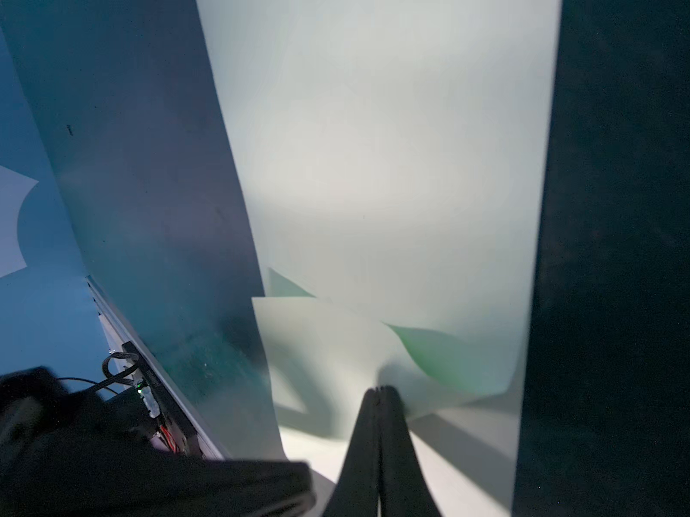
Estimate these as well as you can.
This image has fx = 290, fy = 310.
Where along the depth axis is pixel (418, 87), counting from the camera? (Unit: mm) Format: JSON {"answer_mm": 54}
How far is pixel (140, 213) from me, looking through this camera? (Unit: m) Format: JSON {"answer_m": 0.213}
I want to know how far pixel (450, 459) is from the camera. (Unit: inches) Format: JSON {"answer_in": 3.4}
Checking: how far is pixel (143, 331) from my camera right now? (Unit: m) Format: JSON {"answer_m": 0.346}
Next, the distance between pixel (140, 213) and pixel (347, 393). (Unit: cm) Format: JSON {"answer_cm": 19.0}
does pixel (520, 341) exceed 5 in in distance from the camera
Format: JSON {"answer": false}
